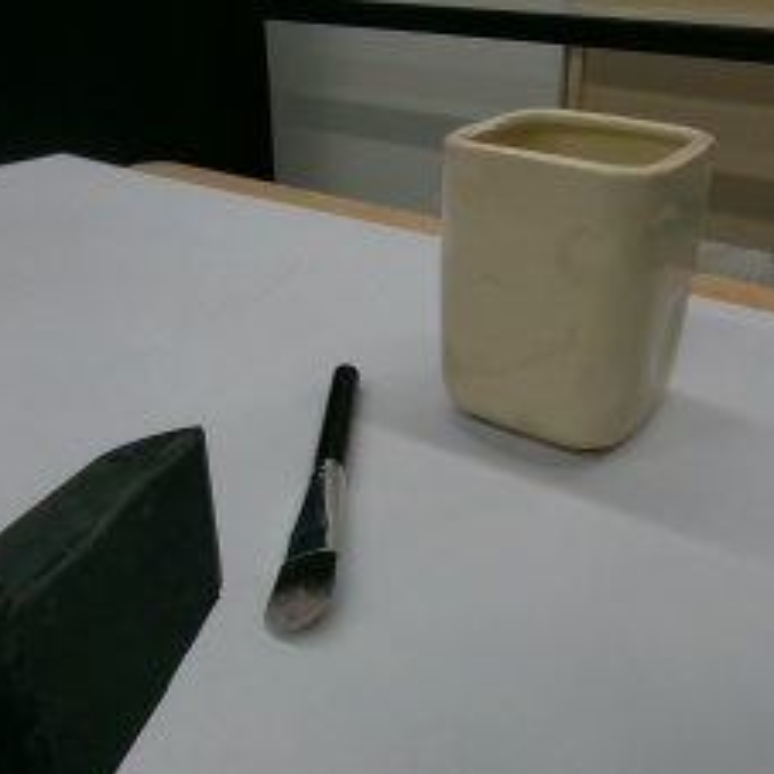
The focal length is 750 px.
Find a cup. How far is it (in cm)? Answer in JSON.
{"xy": [573, 186], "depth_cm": 22.6}
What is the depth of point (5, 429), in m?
0.282
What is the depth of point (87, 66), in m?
1.276
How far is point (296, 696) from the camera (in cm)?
18.5
